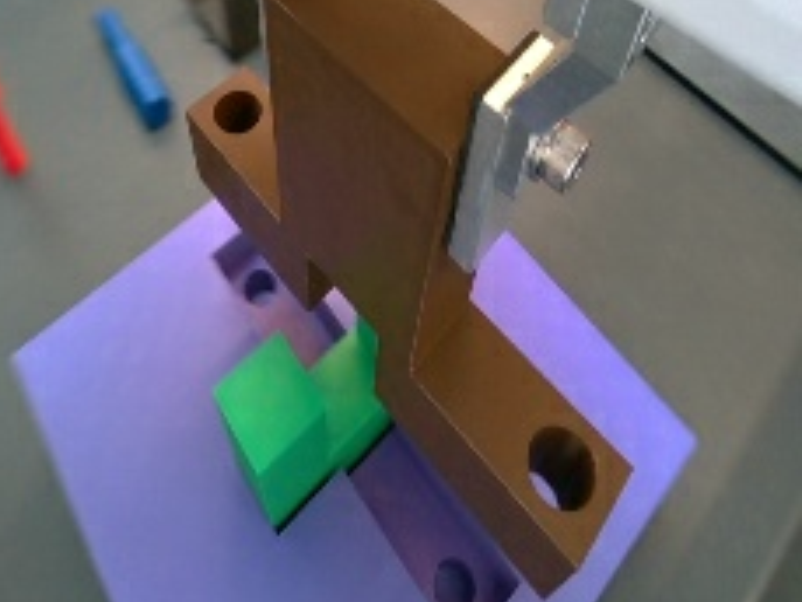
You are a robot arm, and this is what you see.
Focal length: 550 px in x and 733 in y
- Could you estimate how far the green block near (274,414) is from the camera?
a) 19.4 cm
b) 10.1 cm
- a
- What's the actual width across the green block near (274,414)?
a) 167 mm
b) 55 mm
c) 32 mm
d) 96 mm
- c
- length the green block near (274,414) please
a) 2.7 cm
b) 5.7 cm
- b
